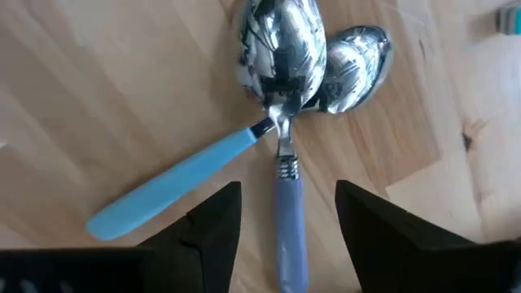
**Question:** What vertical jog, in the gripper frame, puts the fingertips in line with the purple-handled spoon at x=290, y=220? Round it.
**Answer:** The gripper should go 3 centimeters down.

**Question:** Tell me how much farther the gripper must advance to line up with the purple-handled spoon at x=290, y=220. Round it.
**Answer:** The purple-handled spoon at x=290, y=220 is 2 centimeters ahead.

